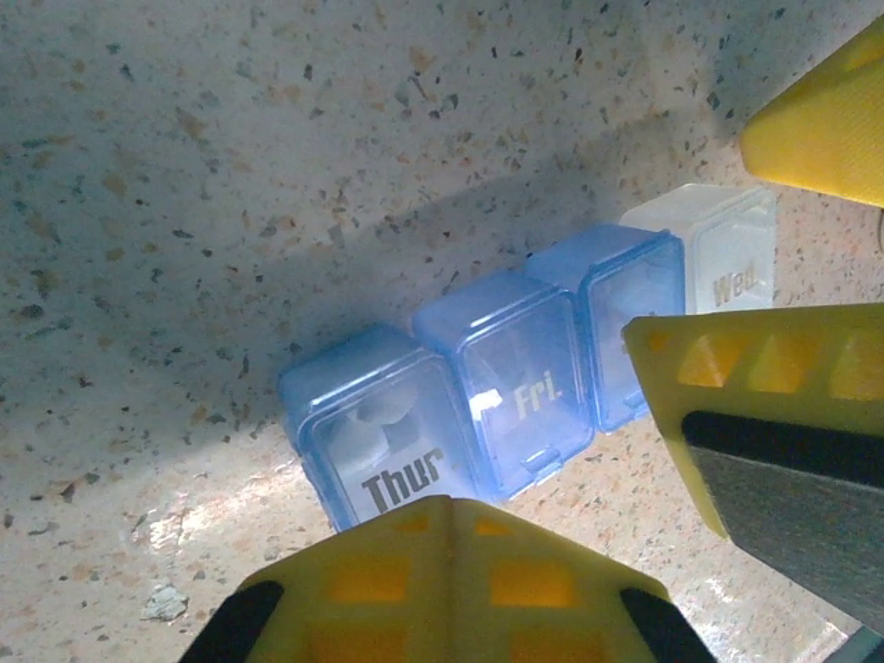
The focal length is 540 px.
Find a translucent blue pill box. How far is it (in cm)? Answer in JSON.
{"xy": [504, 330], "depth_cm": 9.7}
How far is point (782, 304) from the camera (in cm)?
17.6
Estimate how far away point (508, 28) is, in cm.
10.1
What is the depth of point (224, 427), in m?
0.100
